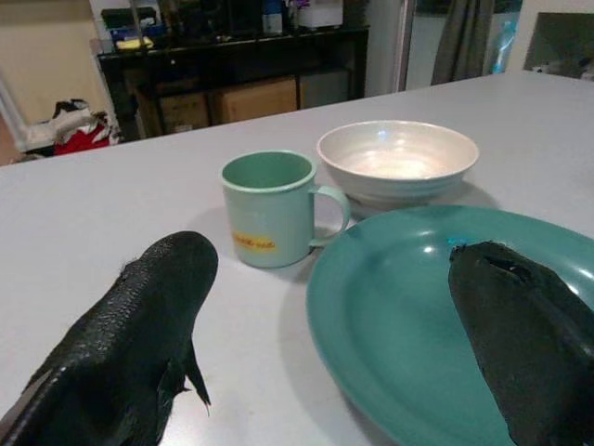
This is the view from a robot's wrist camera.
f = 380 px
(1) What's the depth of point (153, 314) in this frame? (in cm) Number only.
Solution: 6.7
(2) What's the range from the camera to point (32, 343)? (in cm) Number only.
Solution: 27.6
(3) What distance is point (511, 225) from the camera at? (in cm) Number only.
Solution: 31.9
(4) How far away from the viewer does point (462, 304) sit? (in cm) Number only.
Solution: 9.4
(5) Find the depth of point (123, 310). (in cm) Number only.
Solution: 6.4
